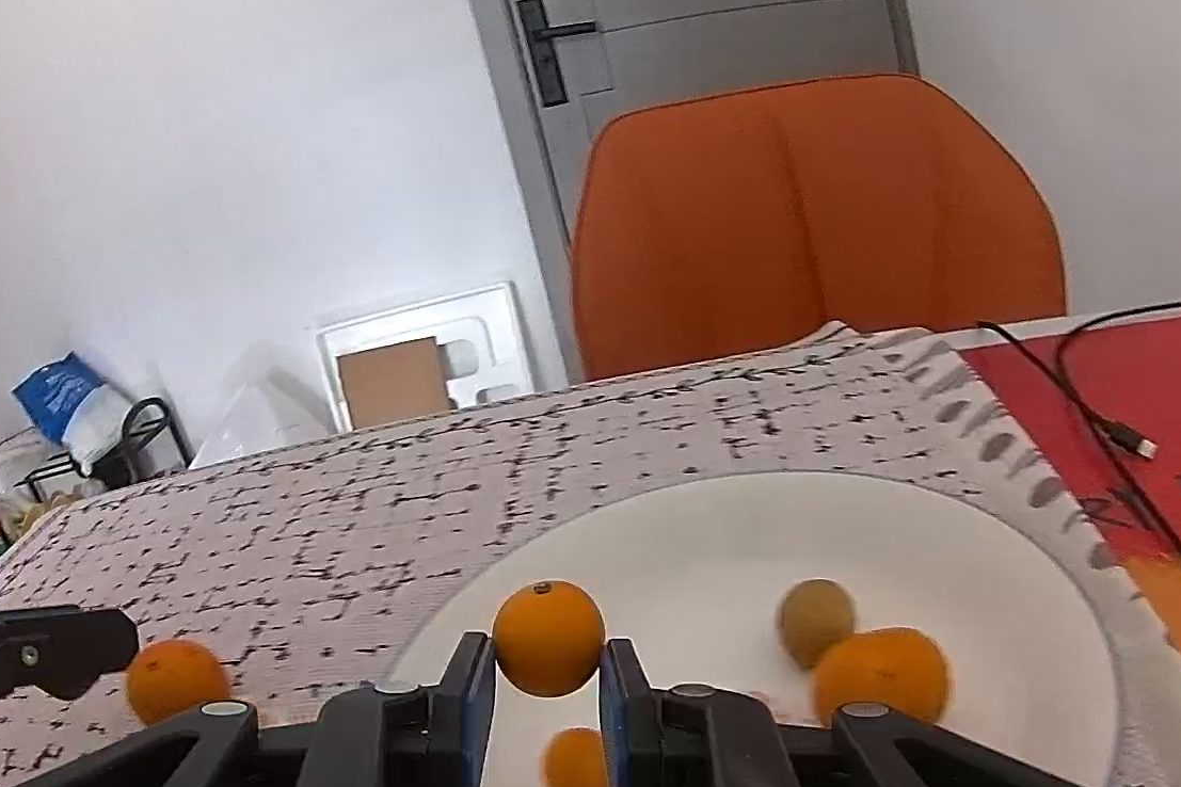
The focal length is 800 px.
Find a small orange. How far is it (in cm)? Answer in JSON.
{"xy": [551, 632], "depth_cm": 13.3}
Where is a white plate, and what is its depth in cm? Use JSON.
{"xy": [687, 569], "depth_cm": 27.8}
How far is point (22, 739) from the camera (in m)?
0.29
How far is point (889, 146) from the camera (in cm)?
68.5
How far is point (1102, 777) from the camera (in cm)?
13.3
